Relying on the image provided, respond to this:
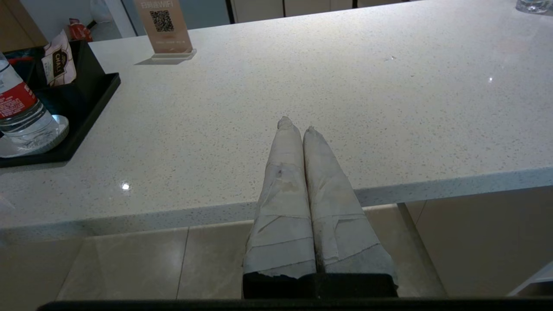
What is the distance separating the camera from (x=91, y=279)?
4.036 feet

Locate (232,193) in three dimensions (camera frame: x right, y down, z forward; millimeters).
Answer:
(-58, 44, 354)

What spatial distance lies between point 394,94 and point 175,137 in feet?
1.199

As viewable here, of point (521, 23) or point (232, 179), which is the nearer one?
point (232, 179)

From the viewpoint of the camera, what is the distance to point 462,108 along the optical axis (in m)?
0.424

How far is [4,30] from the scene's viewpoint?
228.6 cm

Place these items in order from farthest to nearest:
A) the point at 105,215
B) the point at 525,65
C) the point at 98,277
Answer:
1. the point at 98,277
2. the point at 525,65
3. the point at 105,215

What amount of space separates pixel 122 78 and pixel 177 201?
0.393 metres

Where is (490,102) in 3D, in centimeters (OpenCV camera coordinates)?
(33.2, -8.9, 43.0)

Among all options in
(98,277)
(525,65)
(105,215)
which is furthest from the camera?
(98,277)

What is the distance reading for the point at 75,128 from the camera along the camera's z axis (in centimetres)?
46.7

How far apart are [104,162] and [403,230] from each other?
1.207 metres

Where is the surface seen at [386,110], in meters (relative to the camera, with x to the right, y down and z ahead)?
(0.170, -0.076, 0.434)

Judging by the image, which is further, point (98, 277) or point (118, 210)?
point (98, 277)

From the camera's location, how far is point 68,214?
357 millimetres

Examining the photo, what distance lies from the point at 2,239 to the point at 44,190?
0.242 ft

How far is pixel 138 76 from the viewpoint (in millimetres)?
597

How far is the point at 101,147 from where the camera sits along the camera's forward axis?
0.443 m

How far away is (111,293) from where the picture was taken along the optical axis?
1184 mm

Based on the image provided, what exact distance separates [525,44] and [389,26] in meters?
0.264

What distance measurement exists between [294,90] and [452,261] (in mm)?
918

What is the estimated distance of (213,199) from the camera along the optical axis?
13.80 inches

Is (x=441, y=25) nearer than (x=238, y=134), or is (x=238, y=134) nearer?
(x=238, y=134)
